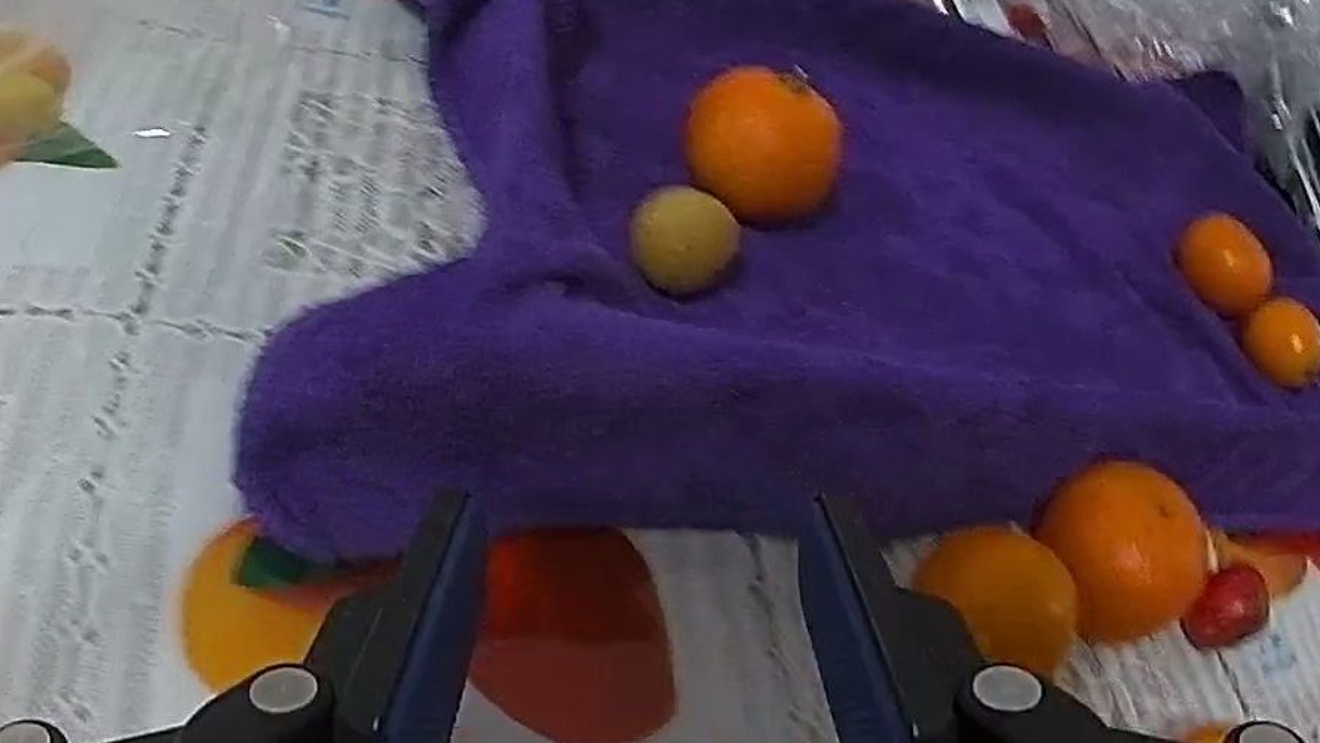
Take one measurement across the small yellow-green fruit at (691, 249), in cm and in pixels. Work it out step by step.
Physical size ≈ 2.5 cm
Edges: (643, 201), (721, 279)
Size in pixels = √((721 − 643)² + (279 − 201)²) = 110 px
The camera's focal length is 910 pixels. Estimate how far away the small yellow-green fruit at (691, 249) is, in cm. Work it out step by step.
Distance from the camera = focal length × physical size ÷ size in pixels = 910 × 2.5 ÷ 110 = 20.7 cm
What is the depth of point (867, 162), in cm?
29.5
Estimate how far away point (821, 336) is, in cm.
22.0
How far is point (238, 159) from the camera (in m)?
0.211
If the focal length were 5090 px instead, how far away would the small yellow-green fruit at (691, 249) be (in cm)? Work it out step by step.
Distance from the camera = focal length × physical size ÷ size in pixels = 5090 × 2.5 ÷ 110 = 115.7 cm
